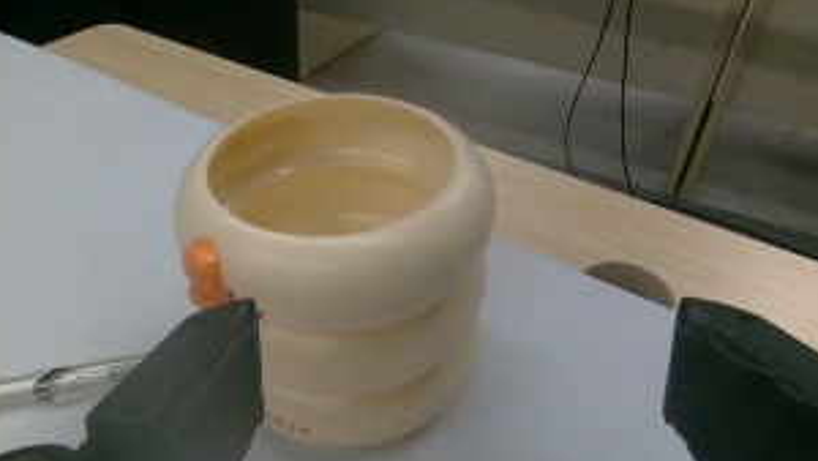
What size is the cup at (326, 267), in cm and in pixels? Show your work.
True size ≈ 12.4 cm
Opposite edges: (302, 436), (351, 93)
Size in the image = √((351 − 302)² + (436 − 93)²) = 346 px
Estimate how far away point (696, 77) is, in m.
1.255
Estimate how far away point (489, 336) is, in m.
0.261
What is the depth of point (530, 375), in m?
0.247
